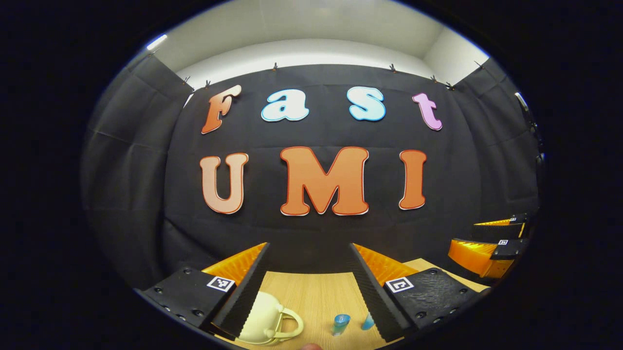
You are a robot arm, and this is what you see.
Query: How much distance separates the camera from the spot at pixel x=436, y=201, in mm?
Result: It's roughly 625 mm from the lens.
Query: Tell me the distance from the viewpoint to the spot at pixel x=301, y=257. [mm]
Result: Approximately 718 mm.
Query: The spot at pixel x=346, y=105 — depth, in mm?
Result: That's 725 mm.
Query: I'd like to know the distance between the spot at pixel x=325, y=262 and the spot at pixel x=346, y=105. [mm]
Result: 942 mm
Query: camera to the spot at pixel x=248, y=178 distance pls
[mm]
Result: Somewhere near 749 mm.
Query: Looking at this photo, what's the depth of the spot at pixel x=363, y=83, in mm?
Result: Around 717 mm.
